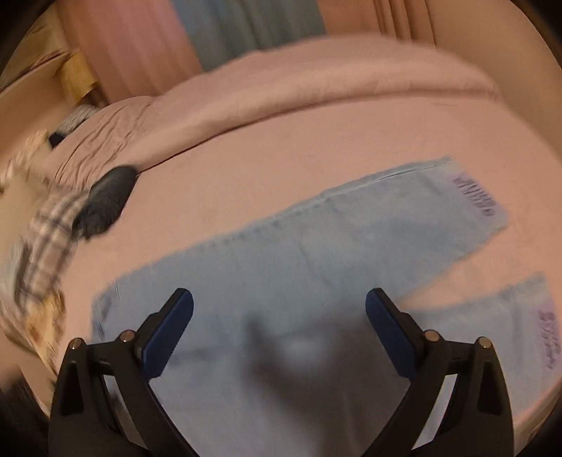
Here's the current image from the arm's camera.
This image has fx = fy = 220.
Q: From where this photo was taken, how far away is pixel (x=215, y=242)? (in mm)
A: Close to 294 millimetres.
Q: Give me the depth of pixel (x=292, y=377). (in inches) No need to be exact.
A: Looks like 6 inches.
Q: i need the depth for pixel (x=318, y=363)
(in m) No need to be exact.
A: 0.16 metres.
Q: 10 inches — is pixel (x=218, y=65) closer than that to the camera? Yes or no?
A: no
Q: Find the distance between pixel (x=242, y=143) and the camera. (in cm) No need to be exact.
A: 45 centimetres.
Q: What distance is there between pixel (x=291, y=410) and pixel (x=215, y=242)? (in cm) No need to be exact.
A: Around 23 centimetres, point to point.
